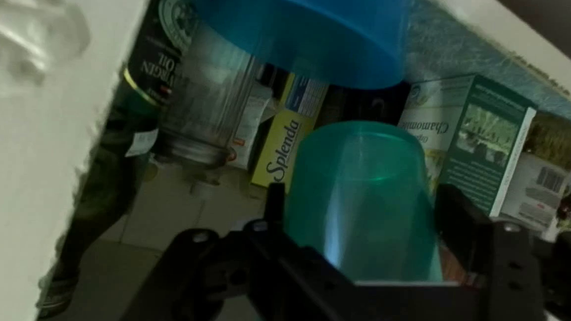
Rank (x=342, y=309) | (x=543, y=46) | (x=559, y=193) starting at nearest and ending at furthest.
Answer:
(x=342, y=309) → (x=543, y=46) → (x=559, y=193)

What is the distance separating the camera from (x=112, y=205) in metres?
0.200

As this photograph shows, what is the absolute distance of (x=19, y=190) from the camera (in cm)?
11.7

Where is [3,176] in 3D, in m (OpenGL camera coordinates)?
(-0.088, -0.005, -0.115)

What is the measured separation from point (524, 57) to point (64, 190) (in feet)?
0.851

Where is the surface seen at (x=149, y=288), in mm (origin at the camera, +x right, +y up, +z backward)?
(-34, -32, -92)

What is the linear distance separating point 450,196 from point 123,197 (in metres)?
0.170

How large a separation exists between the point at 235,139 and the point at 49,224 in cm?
20.9

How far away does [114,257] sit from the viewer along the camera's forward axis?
409 mm

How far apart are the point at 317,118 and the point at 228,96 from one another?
173 millimetres

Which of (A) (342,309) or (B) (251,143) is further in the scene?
(B) (251,143)

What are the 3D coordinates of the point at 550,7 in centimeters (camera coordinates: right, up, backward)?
(23.6, 13.6, -32.0)

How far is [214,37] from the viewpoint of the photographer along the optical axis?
245mm

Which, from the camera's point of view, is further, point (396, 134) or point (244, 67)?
point (244, 67)

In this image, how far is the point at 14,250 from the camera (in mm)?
119

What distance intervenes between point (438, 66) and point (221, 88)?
16.9 cm

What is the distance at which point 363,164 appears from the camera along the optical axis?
0.161m

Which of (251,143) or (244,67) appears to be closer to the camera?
(244,67)

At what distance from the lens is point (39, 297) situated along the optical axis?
0.407ft

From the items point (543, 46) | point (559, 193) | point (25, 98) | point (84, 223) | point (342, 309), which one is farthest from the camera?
point (559, 193)

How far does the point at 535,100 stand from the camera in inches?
11.07

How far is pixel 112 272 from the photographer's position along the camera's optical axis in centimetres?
37.9

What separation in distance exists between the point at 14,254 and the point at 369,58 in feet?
0.531
